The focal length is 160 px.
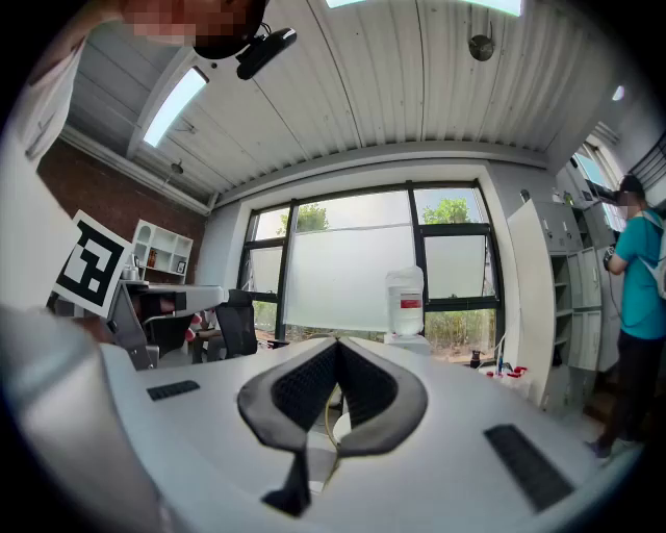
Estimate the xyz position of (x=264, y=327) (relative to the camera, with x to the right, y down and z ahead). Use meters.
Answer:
(-1.043, 0.936, 2.076)

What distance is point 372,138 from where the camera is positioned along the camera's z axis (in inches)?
60.20

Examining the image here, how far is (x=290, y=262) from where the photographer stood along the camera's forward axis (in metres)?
2.127

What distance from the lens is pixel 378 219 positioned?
1.862 meters

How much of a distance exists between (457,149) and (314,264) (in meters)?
2.220

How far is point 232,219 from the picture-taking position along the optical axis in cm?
232.4

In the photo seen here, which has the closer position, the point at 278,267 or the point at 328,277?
the point at 328,277

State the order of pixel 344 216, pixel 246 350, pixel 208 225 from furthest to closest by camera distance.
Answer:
pixel 208 225, pixel 344 216, pixel 246 350

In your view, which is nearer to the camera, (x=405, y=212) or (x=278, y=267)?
(x=405, y=212)

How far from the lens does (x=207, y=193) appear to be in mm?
2439

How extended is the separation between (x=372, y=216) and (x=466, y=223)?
113.0 cm

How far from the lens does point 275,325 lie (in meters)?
2.018

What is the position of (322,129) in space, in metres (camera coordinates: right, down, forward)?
(-0.162, -1.492, 1.442)

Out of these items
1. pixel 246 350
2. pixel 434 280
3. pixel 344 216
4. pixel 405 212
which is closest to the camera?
pixel 246 350

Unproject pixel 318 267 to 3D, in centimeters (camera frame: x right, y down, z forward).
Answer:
(-22.4, 5.0, 198.3)

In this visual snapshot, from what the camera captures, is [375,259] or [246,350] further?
[375,259]

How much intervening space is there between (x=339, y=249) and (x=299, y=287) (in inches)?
28.75

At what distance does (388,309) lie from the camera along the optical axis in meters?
1.050

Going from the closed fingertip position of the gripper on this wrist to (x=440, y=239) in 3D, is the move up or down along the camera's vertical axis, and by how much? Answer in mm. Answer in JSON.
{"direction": "up", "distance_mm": 315}

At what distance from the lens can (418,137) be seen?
1410 millimetres

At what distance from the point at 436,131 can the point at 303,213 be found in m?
2.031

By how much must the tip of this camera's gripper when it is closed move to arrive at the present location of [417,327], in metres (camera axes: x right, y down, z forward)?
(0.556, 0.382, 0.844)

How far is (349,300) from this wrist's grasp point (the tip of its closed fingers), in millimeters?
1709

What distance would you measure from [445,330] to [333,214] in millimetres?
1961

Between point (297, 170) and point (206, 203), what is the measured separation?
7.864ft

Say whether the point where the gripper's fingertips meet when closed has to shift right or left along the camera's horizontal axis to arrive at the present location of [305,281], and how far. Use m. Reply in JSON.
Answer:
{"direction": "left", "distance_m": 0.396}

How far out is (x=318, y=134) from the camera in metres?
1.510
